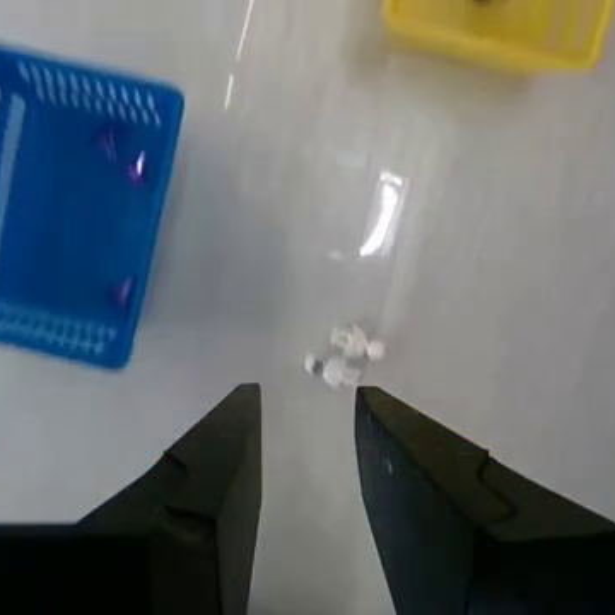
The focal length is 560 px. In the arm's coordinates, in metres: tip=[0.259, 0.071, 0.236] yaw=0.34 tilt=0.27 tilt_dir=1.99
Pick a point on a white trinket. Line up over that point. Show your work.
White trinket: at (339, 369)
Spot straight below the gripper: (285, 313)
Error right in the image ~ 0.034 m
Error up in the image ~ -0.035 m
Image right, in the arm's axes = (cos(yaw), sin(yaw)) = (cos(0.34), sin(0.34)) = (0.943, 0.333)
Image up, in the arm's axes = (-sin(yaw), cos(yaw)) = (-0.333, 0.943)
Move = error right * image right + error up * image up = 0.034 * (0.943, 0.333) + (-0.035) * (-0.333, 0.943) = (0.044, -0.022) m
Target = tip + move = (0.259, 0.071) + (0.044, -0.022) = (0.303, 0.049) m
Length of the move = sqrt(0.044**2 + (-0.022)**2) = 0.049 m
Lined up to begin with (within 0.02 m)? 0.049 >= 0.02, so no
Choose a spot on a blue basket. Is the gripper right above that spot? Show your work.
Blue basket: at (52, 205)
Spot straight below the gripper: (285, 313)
Error right in the image ~ -0.144 m
Error up in the image ~ 0.068 m
Image right, in the arm's axes = (cos(yaw), sin(yaw)) = (cos(0.34), sin(0.34)) = (0.943, 0.333)
Image up, in the arm's axes = (-sin(yaw), cos(yaw)) = (-0.333, 0.943)
Move = error right * image right + error up * image up = -0.144 * (0.943, 0.333) + 0.068 * (-0.333, 0.943) = (-0.158, 0.016) m
Target = tip + move = (0.259, 0.071) + (-0.158, 0.016) = (0.101, 0.087) m
Length of the move = sqrt((-0.158)**2 + 0.016**2) = 0.159 m
Lined up (within 0.02 m)? 0.159 >= 0.02, so no
